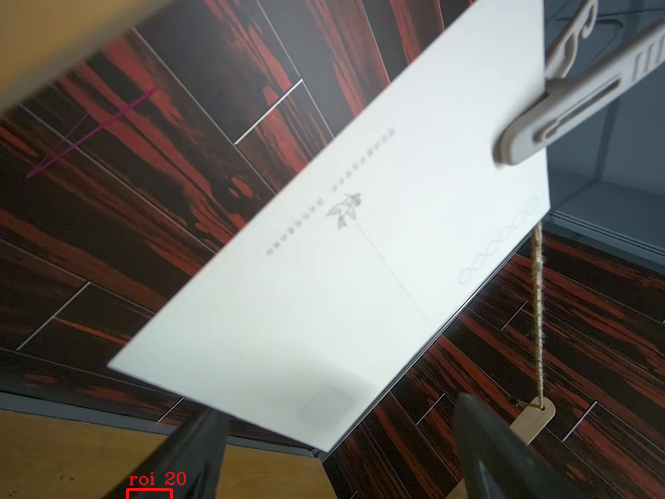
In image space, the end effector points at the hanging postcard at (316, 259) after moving up.
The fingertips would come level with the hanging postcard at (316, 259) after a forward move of 1.6 cm.
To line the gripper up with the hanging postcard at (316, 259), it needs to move 0.6 cm to the left.
